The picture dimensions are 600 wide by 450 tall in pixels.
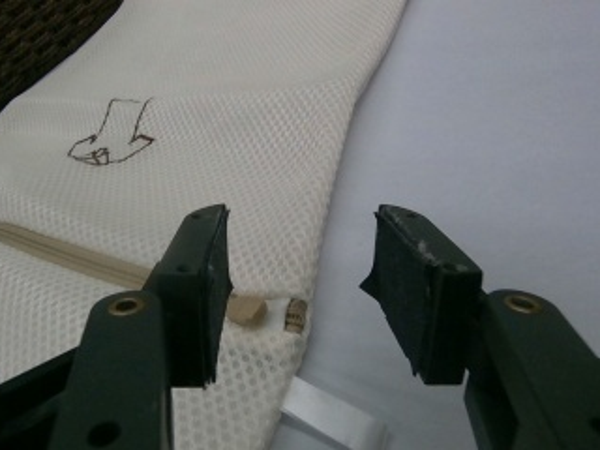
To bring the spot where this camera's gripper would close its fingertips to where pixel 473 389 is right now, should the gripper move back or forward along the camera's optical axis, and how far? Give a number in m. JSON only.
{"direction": "back", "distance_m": 0.041}

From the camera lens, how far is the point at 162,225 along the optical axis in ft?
0.617

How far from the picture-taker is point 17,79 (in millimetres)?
340

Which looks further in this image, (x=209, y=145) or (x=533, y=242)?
(x=209, y=145)

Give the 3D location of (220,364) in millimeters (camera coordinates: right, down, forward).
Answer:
(-28, 48, 139)

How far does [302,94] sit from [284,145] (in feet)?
0.128

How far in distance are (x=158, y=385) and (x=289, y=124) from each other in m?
0.178

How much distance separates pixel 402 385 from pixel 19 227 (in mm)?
207

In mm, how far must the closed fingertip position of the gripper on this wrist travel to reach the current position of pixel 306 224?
60

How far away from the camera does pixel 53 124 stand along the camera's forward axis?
0.284 m

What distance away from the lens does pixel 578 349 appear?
0.061 metres

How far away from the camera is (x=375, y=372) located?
0.428 feet

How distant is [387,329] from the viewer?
138 mm

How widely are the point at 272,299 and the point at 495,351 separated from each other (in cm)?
9.7

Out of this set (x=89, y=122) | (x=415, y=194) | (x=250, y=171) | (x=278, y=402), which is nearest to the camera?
(x=278, y=402)

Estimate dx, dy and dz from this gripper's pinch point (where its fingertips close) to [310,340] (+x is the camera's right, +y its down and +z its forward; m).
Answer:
(0.001, 0.034, 0.029)

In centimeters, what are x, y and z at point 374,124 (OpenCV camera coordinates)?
(3.7, -5.1, 20.8)

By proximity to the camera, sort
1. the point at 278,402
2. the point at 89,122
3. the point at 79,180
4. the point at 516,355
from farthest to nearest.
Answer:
1. the point at 89,122
2. the point at 79,180
3. the point at 278,402
4. the point at 516,355

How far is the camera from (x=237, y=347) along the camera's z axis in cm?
14.1

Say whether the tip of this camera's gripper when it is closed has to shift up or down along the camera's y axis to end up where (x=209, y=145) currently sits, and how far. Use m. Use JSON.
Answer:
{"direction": "up", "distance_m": 0.050}

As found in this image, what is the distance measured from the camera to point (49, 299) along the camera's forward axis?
17.4 cm

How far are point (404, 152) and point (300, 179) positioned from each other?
49mm

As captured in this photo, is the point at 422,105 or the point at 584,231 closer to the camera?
the point at 584,231

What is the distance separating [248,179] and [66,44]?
0.311 metres

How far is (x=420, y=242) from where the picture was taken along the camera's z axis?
0.080 metres

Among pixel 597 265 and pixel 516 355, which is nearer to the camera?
pixel 516 355

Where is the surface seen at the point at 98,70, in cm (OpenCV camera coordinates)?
(-17.0, -13.0, 33.3)
